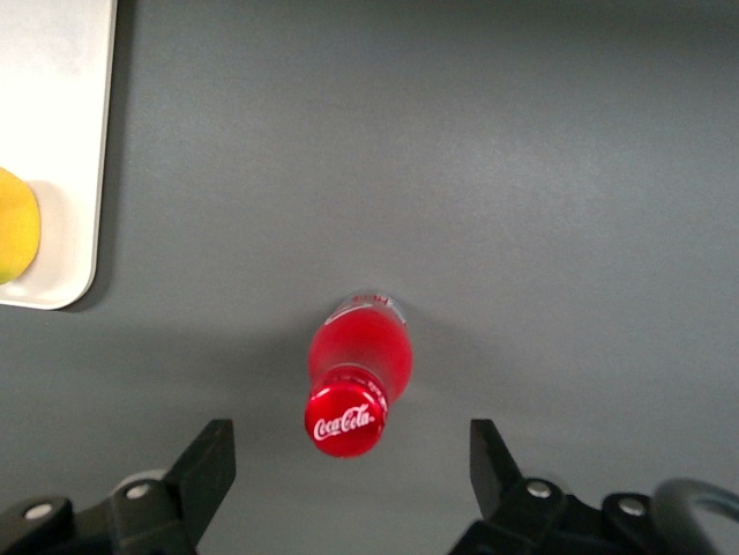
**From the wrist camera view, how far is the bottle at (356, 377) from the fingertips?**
Around 0.9 in.

